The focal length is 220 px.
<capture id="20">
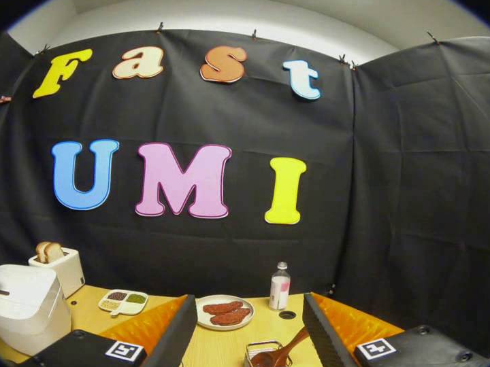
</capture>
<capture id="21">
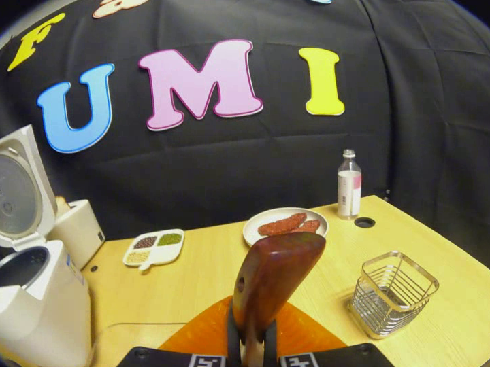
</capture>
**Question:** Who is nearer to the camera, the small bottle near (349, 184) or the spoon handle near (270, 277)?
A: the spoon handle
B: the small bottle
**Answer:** A

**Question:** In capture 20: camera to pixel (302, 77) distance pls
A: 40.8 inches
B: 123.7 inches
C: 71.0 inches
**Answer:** A

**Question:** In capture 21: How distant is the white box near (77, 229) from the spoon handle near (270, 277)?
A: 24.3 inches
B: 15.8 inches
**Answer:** A

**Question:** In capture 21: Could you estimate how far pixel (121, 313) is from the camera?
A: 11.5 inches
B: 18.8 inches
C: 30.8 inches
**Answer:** A

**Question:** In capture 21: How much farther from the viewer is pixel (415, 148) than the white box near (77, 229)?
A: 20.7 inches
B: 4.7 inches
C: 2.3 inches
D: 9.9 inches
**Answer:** D

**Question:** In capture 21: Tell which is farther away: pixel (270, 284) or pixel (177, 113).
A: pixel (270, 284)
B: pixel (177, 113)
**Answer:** B

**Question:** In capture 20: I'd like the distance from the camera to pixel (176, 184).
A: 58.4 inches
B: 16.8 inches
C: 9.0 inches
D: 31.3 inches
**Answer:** D

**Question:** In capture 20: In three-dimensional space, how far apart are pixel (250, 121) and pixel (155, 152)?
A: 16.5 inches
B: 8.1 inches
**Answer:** A

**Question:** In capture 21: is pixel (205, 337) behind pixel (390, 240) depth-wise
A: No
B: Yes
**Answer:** A

